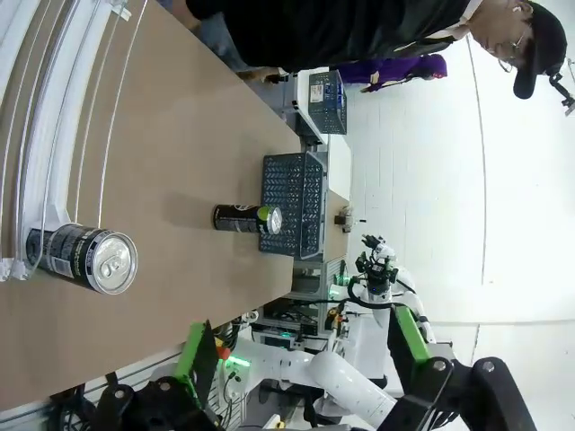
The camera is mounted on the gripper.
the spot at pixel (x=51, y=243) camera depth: 0.25 metres
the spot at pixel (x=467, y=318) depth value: 3.63 metres
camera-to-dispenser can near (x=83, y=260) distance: 0.23 metres
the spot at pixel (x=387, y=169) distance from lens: 4.18 metres
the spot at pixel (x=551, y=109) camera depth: 3.27 metres
